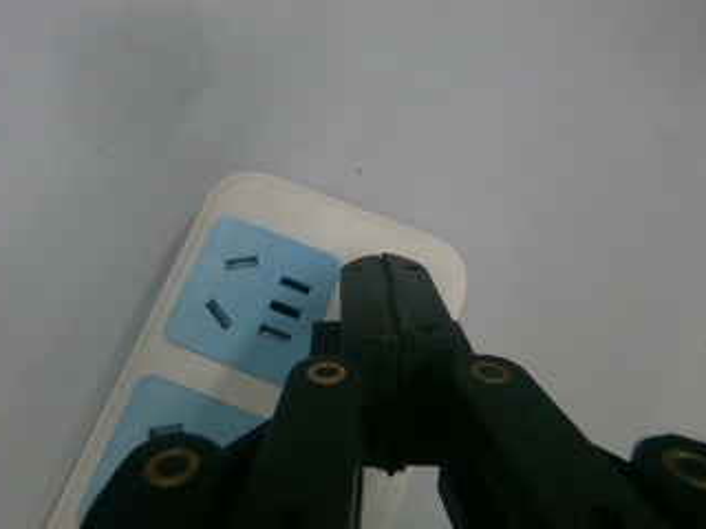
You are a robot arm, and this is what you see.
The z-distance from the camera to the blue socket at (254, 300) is 0.114 m.
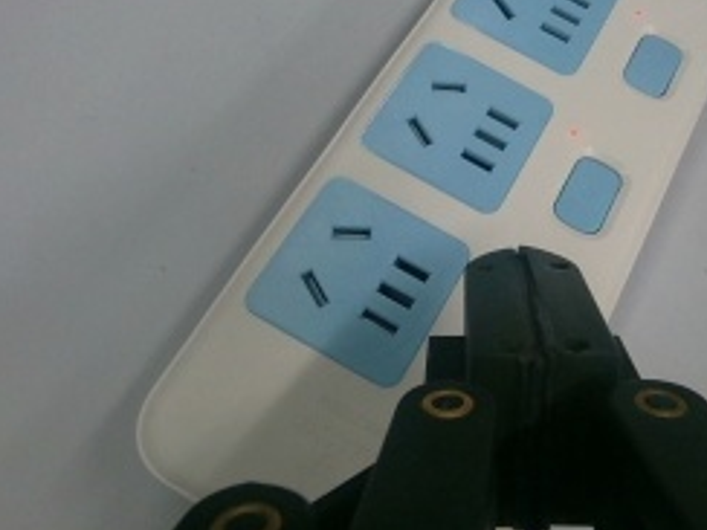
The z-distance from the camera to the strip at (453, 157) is 0.136 m.
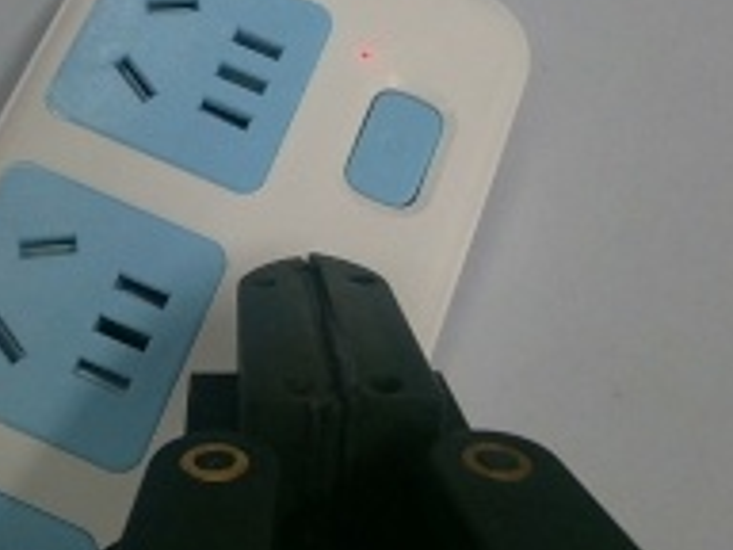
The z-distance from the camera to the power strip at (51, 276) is 0.108 m.
